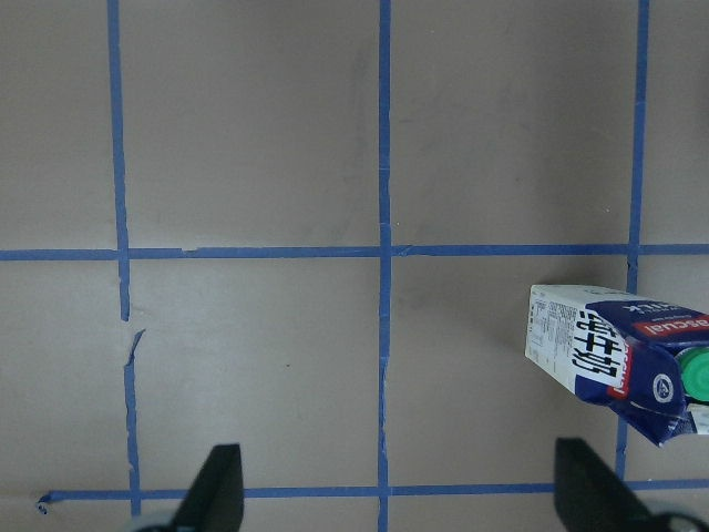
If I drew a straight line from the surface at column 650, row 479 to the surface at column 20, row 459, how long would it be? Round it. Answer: ~62 centimetres
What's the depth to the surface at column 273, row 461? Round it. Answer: ~50 centimetres
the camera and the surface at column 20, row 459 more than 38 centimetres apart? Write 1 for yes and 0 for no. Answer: 1
